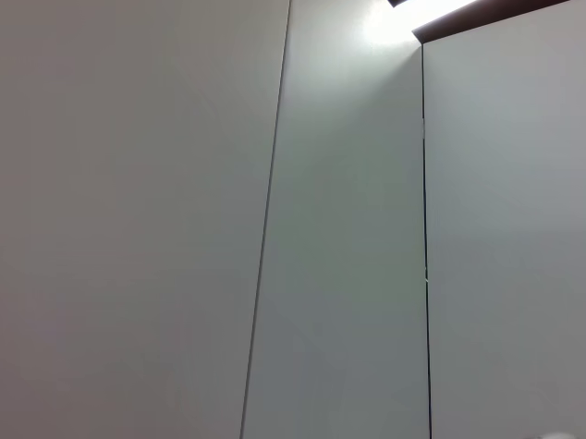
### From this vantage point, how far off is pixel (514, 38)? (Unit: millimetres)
About 1024 mm

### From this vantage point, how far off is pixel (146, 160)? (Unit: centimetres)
About 49.3 cm

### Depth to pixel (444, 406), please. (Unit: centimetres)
About 91.4 cm

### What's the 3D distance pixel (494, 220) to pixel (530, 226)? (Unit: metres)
About 0.060 m

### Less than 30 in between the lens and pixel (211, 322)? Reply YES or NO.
YES

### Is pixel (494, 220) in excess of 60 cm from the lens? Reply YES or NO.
YES

